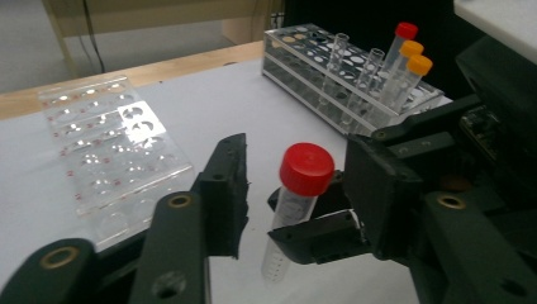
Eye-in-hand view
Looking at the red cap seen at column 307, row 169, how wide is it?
~1.9 cm
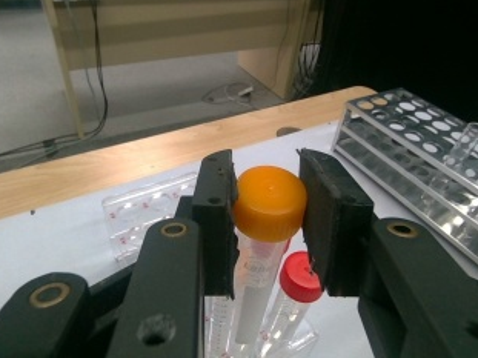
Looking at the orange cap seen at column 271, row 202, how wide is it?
~1.9 cm
